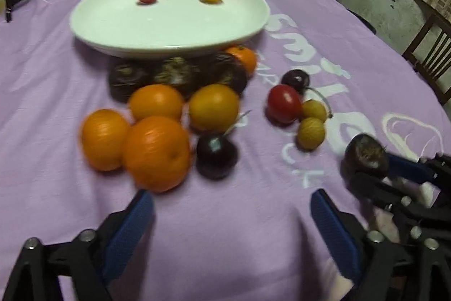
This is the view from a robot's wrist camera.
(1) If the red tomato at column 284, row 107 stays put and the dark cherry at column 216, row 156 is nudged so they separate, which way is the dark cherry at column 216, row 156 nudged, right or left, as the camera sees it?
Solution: left
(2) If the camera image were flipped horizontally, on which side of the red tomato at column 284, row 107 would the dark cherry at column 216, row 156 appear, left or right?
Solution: right
